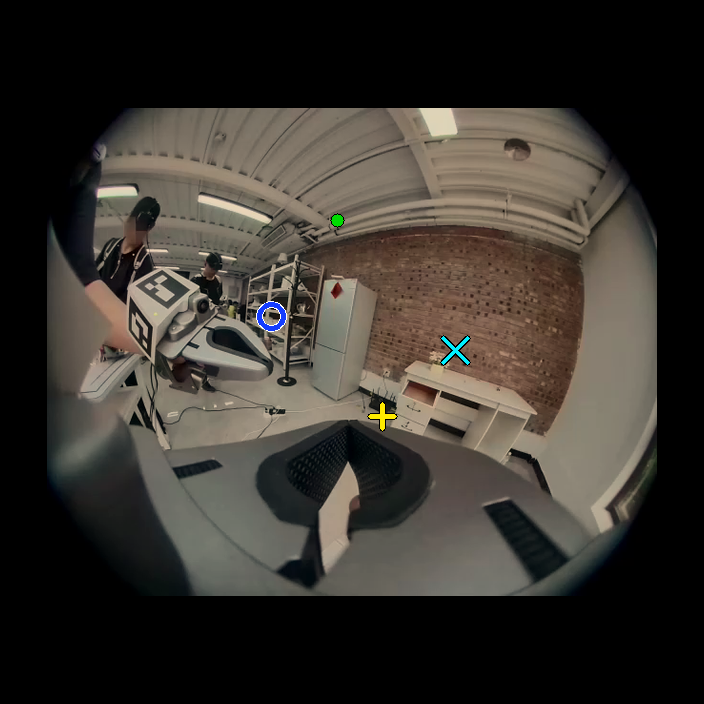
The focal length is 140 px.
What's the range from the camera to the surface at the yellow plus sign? Maybe 1.72 metres.
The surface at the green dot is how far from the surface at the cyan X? Best guess: 2.91 metres.
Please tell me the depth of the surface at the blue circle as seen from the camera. Roughly 3.38 metres.
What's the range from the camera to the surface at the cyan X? Around 1.46 metres.
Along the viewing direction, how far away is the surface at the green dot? Depth: 2.15 metres.
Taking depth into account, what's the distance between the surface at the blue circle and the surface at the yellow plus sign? Best guess: 3.40 metres.
